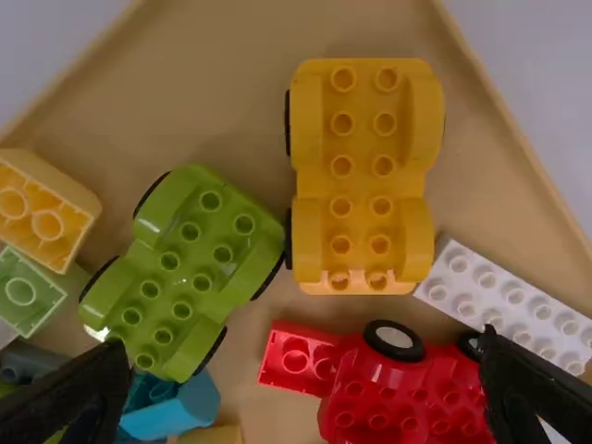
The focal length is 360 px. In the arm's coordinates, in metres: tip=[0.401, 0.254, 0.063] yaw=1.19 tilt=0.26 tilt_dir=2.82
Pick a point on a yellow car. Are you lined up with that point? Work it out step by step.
Yellow car: at (363, 176)
Going straight down, the gripper lands at: (307, 285)
Gap right in the picture: about 0.022 m
Gap up in the picture: about 0.043 m
Picture right, in the arm's axes = (cos(yaw), sin(yaw)) = (cos(1.19), sin(1.19)) = (0.372, 0.928)
Picture up, in the arm's axes = (-sin(yaw), cos(yaw)) = (-0.928, 0.372)
Move = gap right * picture right + gap up * picture up = 0.022 * (0.372, 0.928) + 0.043 * (-0.928, 0.372) = (-0.032, 0.036) m
New position = tip + move = (0.401, 0.254) + (-0.032, 0.036) = (0.369, 0.290) m
Length of the move = sqrt((-0.032)^2 + 0.036^2) = 0.048 m
Lined up (within 0.02 m)? 0.048 >= 0.02, so no
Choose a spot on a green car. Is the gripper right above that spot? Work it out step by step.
Green car: at (186, 269)
Going straight down, the gripper lands at: (307, 285)
Gap right in the picture: about -0.051 m
Gap up in the picture: about 0.004 m
Picture right, in the arm's axes = (cos(yaw), sin(yaw)) = (cos(1.19), sin(1.19)) = (0.372, 0.928)
Picture up, in the arm's axes = (-sin(yaw), cos(yaw)) = (-0.928, 0.372)
Move = gap right * picture right + gap up * picture up = -0.051 * (0.372, 0.928) + 0.004 * (-0.928, 0.372) = (-0.023, -0.046) m
New position = tip + move = (0.401, 0.254) + (-0.023, -0.046) = (0.378, 0.208) m
Length of the move = sqrt((-0.023)^2 + (-0.046)^2) = 0.051 m
Lined up (within 0.02 m)? 0.051 >= 0.02, so no
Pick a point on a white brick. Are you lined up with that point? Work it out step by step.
White brick: at (508, 300)
Going straight down, the gripper lands at: (307, 285)
Gap right in the picture: about 0.093 m
Gap up in the picture: about -0.015 m
Picture right, in the arm's axes = (cos(yaw), sin(yaw)) = (cos(1.19), sin(1.19)) = (0.372, 0.928)
Picture up, in the arm's axes = (-sin(yaw), cos(yaw)) = (-0.928, 0.372)
Move = gap right * picture right + gap up * picture up = 0.093 * (0.372, 0.928) + (-0.015) * (-0.928, 0.372) = (0.049, 0.081) m
New position = tip + move = (0.401, 0.254) + (0.049, 0.081) = (0.450, 0.335) m
Length of the move = sqrt(0.049^2 + 0.081^2) = 0.095 m
Lined up (within 0.02 m)? 0.095 >= 0.02, so no
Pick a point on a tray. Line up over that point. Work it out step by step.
Tray: at (222, 74)
Going straight down, the gripper lands at: (307, 285)
Gap right in the picture: about -0.036 m
Gap up in the picture: about 0.086 m
Picture right, in the arm's axes = (cos(yaw), sin(yaw)) = (cos(1.19), sin(1.19)) = (0.372, 0.928)
Picture up, in the arm's axes = (-sin(yaw), cos(yaw)) = (-0.928, 0.372)
Move = gap right * picture right + gap up * picture up = -0.036 * (0.372, 0.928) + 0.086 * (-0.928, 0.372) = (-0.093, -0.001) m
New position = tip + move = (0.401, 0.254) + (-0.093, -0.001) = (0.308, 0.253) m
Length of the move = sqrt((-0.093)^2 + (-0.001)^2) = 0.093 m
Already lined up (within 0.02 m)? 0.093 >= 0.02, so no
